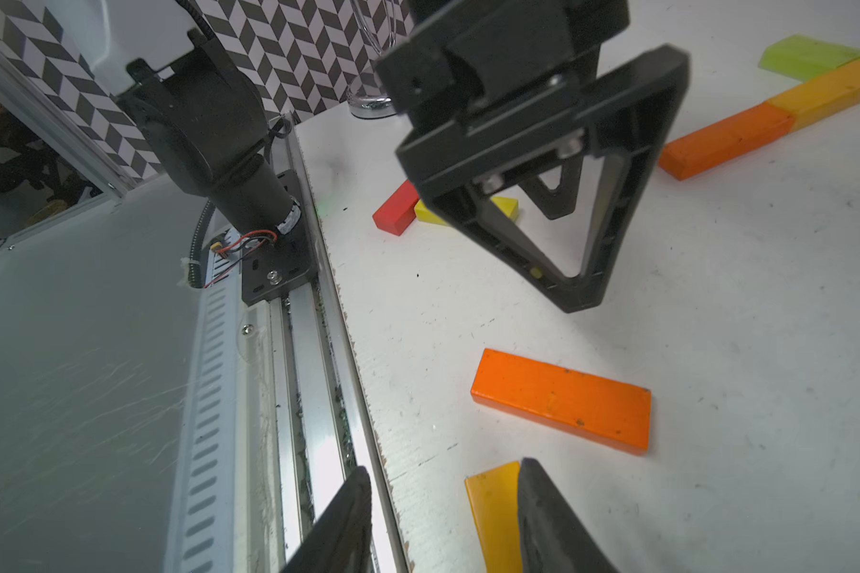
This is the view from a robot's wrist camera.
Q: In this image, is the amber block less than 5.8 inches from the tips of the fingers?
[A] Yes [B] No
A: [A]
